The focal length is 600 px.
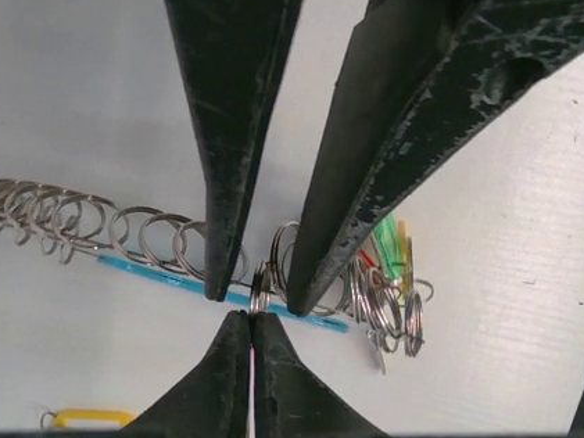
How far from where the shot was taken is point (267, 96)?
0.303 feet

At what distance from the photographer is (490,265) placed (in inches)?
10.88

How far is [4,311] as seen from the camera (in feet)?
0.96

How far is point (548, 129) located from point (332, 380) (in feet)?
0.49

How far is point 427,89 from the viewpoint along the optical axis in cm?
8.8

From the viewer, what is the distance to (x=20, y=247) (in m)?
0.29

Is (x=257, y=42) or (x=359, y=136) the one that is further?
(x=359, y=136)

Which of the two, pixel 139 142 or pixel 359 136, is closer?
pixel 359 136

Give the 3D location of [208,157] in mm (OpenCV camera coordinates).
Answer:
(-14, -11, 104)

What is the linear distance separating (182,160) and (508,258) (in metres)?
0.15

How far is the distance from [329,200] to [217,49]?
4.6cm

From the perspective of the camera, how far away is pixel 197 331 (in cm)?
28.9

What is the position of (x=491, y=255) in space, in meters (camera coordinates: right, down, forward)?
(0.090, 0.017, 0.276)

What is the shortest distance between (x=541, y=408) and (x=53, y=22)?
28.9 cm

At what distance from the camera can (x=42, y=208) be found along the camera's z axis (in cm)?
28.1

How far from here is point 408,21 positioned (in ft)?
0.31

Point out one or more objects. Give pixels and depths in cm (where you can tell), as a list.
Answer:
- turquoise sleeve (147,272): 28.5 cm
- keyring (85,225)

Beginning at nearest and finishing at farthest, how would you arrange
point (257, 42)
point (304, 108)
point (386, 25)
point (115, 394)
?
point (257, 42)
point (386, 25)
point (304, 108)
point (115, 394)
